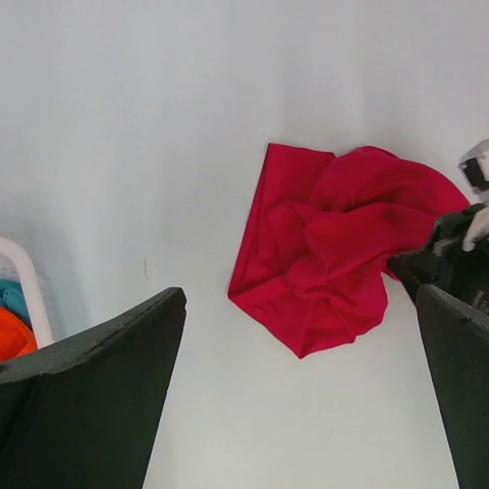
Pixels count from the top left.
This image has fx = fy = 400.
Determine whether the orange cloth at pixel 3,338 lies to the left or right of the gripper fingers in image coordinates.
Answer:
left
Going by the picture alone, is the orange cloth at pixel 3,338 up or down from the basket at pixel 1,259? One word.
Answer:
down
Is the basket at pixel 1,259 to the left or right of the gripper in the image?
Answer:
left
